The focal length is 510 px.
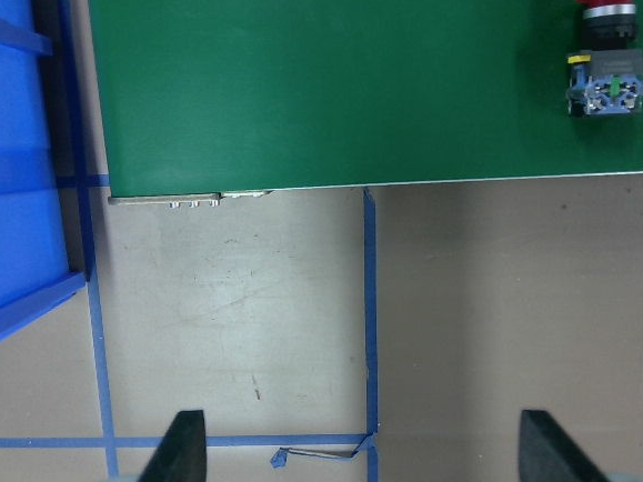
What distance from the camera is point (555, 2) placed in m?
0.331

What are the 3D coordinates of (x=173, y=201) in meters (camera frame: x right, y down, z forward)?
(-0.103, -0.027, 0.360)

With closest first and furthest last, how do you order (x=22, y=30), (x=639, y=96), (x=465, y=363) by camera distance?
(x=639, y=96) < (x=22, y=30) < (x=465, y=363)

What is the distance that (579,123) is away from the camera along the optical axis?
1.125ft

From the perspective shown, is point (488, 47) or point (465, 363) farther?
point (465, 363)

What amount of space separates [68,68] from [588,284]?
0.463 metres

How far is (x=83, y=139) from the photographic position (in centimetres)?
42.4

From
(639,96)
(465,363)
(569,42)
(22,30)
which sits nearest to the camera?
(639,96)

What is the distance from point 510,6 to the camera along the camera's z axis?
332 millimetres

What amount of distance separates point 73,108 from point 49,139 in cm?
3.3

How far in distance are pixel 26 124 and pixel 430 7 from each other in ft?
0.999

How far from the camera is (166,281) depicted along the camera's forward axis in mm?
444

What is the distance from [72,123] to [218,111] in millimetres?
152

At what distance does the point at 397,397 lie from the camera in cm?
45.6

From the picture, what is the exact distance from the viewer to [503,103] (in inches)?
13.47

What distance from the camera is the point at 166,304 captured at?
0.448 metres

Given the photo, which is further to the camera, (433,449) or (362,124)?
(433,449)

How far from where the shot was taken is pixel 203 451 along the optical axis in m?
0.145

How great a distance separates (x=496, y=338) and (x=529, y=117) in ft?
0.640

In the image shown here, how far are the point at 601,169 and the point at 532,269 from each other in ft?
0.367

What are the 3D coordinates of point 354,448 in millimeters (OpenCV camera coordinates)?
(30, 187, 466)

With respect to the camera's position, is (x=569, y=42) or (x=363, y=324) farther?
(x=363, y=324)

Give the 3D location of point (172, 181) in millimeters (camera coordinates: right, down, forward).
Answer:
(-103, -41, 358)
